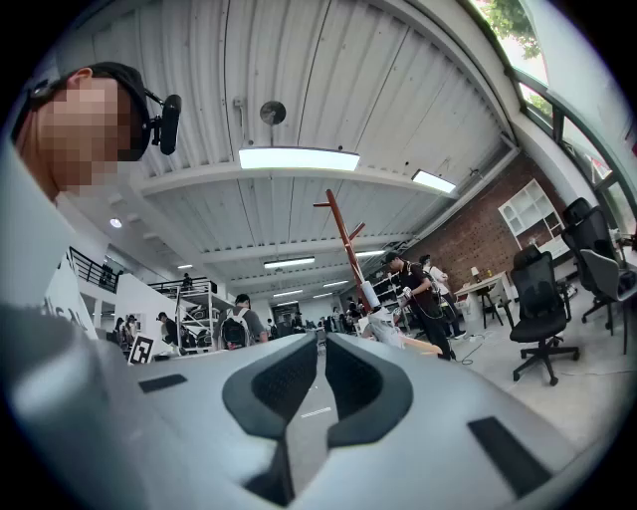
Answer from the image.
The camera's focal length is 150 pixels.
Q1. Between the spot at pixel (212,137) and the spot at pixel (320,229), which is nearer the lens?
A1. spot at pixel (212,137)

Q2. Depth comparison between the spot at pixel (257,376) and the spot at pixel (285,247): which is farther?
A2. spot at pixel (285,247)

Q3. The spot at pixel (265,278) and the spot at pixel (387,193): which one is nearer to the camera?
A3. spot at pixel (387,193)

Q4. Please tell me the depth of the spot at pixel (290,255) as seen from the camera. Give it in centimeters. Number only.
A4. 391

Q5. Please estimate how far the spot at pixel (320,229) lies from the spot at pixel (265,278). Give it in centimeters. Number only.
A5. 243

Q6. Between the spot at pixel (212,137) and the spot at pixel (257,376), what's the distance, in centimeters? Number only.
A6. 202

